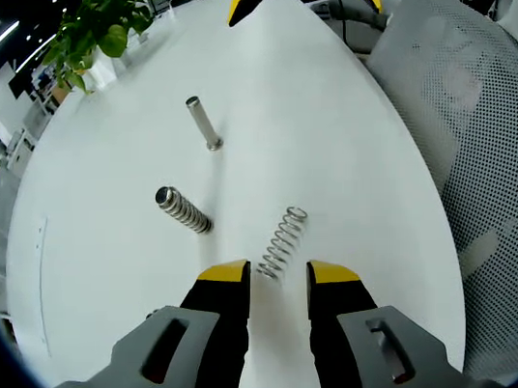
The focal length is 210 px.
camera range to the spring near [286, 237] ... 14 centimeters
